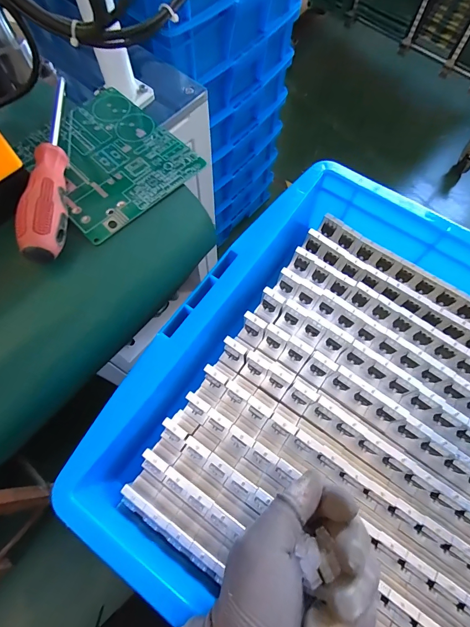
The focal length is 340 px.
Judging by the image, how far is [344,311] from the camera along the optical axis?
365 mm

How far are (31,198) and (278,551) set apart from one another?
0.290 metres

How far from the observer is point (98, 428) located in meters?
0.279

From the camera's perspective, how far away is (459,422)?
0.326 m

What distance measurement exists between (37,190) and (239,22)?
0.668 meters

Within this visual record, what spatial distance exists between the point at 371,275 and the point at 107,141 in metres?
0.300

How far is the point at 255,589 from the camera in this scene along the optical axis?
0.197m

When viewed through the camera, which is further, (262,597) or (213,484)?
(213,484)

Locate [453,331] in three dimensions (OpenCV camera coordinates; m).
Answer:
(0.232, 0.019, 0.369)

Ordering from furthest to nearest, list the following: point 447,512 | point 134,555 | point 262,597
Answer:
point 447,512 > point 134,555 > point 262,597

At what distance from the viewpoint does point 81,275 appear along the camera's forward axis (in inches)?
10.70

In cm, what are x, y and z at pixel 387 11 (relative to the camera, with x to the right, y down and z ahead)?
(61.5, -121.5, 139.5)

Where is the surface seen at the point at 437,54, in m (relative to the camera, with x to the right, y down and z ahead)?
(0.811, -1.041, 1.394)

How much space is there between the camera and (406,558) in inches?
11.17

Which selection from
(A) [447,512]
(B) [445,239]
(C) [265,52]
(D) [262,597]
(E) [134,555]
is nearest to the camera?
(D) [262,597]

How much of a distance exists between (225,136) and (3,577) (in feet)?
4.562

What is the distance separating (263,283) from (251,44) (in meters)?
0.659

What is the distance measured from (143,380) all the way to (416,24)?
1.805 metres

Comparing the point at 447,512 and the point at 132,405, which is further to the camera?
the point at 447,512

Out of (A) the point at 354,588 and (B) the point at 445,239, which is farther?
(B) the point at 445,239

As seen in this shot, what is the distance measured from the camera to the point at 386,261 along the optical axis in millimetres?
393

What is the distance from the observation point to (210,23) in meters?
0.640

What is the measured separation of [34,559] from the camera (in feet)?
3.314
